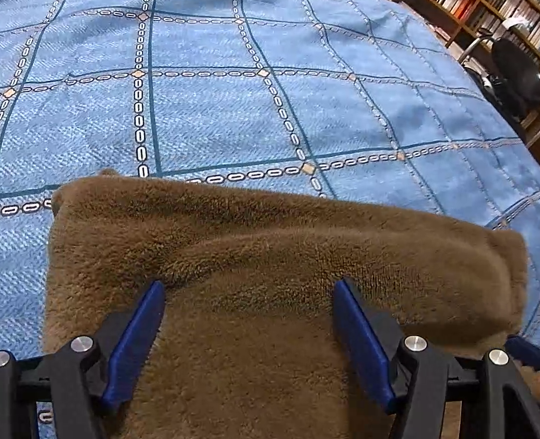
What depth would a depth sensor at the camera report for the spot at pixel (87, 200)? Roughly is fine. 4 inches
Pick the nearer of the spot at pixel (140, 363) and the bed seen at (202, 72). the spot at pixel (140, 363)
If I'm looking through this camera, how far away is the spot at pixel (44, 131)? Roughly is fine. 7 inches
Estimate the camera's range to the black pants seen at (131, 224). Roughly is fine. can't see any black pants
